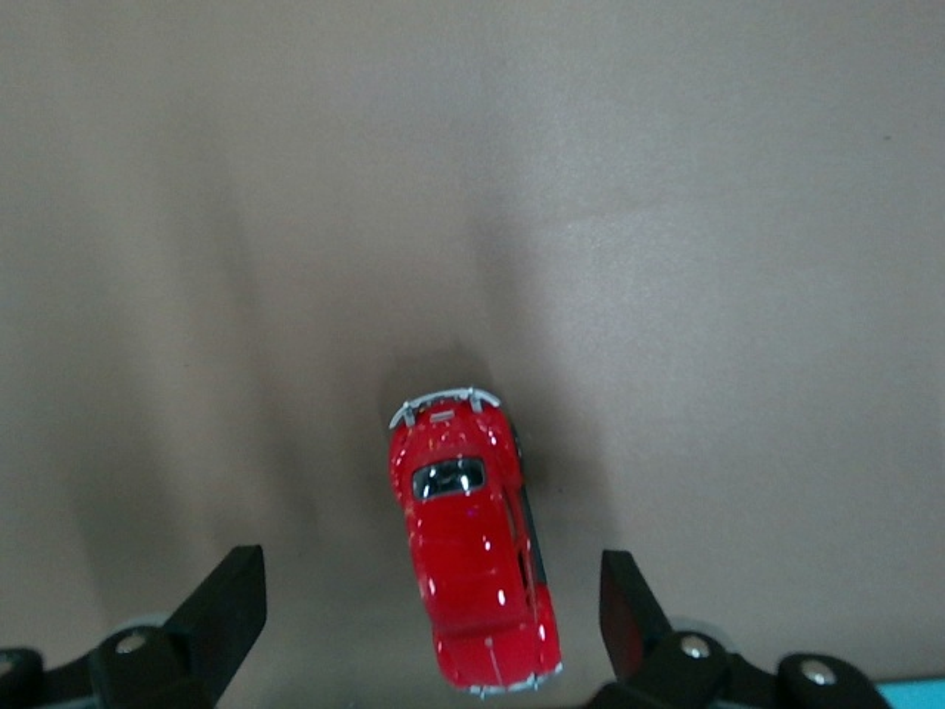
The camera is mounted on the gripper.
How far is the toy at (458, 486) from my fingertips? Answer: 23 mm
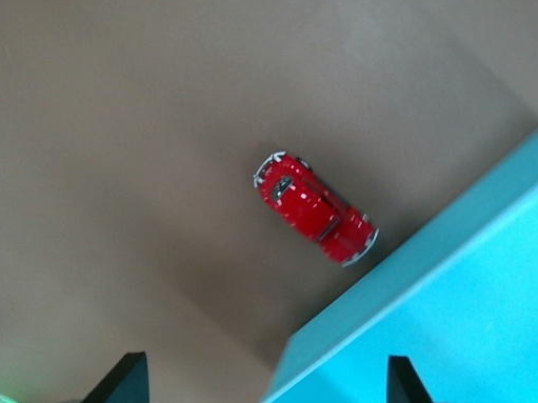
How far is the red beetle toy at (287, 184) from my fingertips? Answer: 173 mm
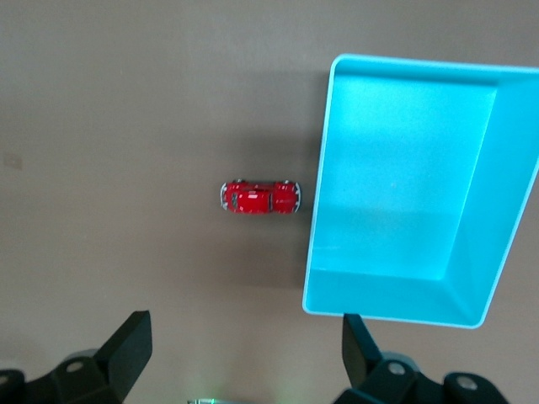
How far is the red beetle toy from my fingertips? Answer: 293 mm
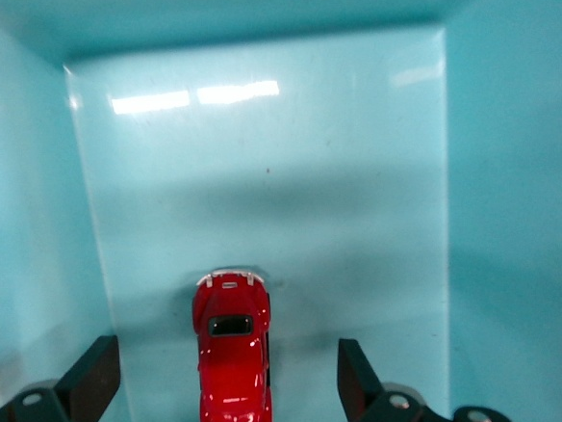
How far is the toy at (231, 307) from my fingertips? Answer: 25 mm
